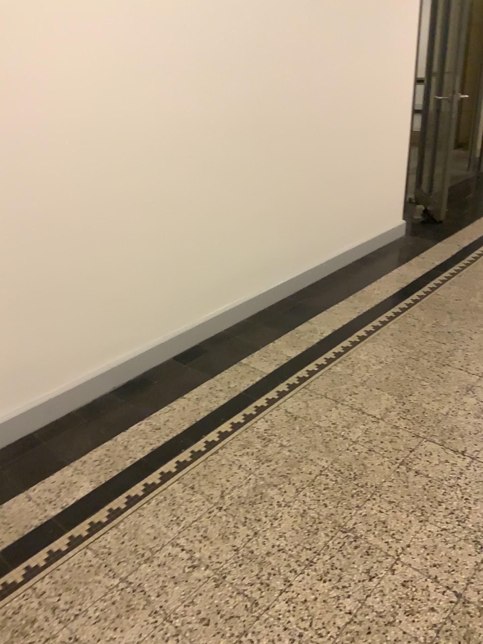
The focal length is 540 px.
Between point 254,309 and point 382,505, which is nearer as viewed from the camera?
point 382,505

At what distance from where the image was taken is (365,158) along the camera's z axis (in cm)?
386

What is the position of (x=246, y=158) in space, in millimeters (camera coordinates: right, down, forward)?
(34, -866, 2977)

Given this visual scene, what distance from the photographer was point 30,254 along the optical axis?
219 centimetres

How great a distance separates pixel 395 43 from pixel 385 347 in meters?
2.24

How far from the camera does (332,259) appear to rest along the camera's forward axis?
12.7 ft

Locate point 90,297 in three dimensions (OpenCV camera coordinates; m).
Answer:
(-0.69, -0.08, 2.46)

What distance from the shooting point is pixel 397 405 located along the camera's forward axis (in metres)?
2.41

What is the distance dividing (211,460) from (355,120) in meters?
2.57

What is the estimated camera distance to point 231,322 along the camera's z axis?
3.21m

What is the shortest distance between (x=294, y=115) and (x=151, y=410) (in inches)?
74.8

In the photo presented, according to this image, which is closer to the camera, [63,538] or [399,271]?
[63,538]

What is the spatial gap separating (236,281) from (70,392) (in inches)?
46.5

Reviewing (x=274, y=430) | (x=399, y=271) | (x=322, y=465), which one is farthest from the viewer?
(x=399, y=271)

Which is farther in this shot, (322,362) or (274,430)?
(322,362)

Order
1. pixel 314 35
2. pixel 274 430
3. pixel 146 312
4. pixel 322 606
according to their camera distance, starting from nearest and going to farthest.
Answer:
pixel 322 606 < pixel 274 430 < pixel 146 312 < pixel 314 35

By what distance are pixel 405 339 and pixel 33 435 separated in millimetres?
1958

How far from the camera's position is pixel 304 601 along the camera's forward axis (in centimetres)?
157

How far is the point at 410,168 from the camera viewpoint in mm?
4449

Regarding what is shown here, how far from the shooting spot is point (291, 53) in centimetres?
300

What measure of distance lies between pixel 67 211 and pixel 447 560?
1912mm

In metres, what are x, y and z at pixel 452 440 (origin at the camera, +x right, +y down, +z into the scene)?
(0.85, 0.50, 2.15)

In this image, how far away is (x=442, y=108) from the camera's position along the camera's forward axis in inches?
171
